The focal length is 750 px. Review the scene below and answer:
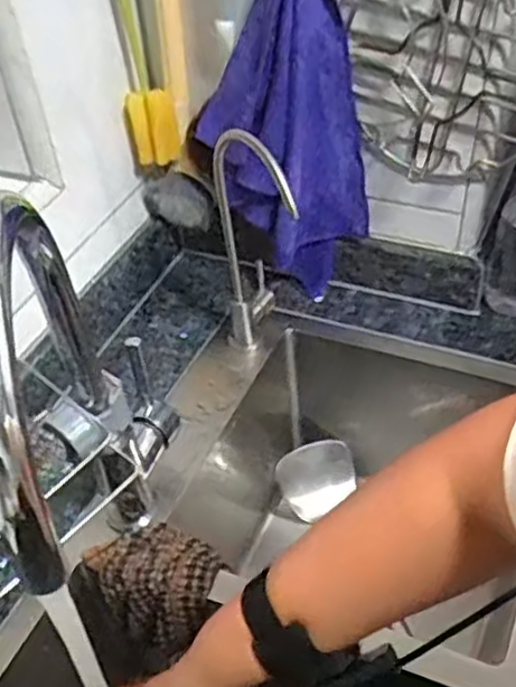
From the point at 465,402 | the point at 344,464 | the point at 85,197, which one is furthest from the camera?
the point at 465,402

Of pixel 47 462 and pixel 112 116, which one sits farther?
pixel 112 116

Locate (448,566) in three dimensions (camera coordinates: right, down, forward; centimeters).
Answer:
(9.9, 11.5, 37.2)

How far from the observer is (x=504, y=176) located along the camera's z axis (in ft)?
2.524

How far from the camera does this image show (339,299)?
896 mm

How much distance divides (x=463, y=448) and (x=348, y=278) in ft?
1.771

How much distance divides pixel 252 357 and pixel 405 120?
0.283 metres

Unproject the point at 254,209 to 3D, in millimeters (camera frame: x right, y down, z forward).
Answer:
(-2, -141, 843)

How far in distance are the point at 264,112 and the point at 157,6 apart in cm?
15.2

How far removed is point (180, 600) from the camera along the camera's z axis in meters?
0.607

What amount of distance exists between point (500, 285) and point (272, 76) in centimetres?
33.7

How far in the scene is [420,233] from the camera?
0.840m

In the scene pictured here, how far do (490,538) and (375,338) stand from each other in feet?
1.627

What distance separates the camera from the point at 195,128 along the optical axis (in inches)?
33.37

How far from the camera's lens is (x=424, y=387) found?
1.053 m

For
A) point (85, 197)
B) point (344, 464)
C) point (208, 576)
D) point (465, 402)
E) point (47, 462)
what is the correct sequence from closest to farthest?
point (47, 462)
point (208, 576)
point (85, 197)
point (344, 464)
point (465, 402)

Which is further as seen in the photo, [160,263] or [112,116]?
[160,263]

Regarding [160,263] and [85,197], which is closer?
[85,197]

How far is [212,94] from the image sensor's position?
0.830m

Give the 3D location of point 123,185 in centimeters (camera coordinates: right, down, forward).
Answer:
(-14.8, -17.2, 87.8)

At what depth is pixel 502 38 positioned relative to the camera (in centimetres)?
69.0

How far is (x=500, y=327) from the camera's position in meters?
0.836

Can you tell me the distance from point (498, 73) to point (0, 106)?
447 mm
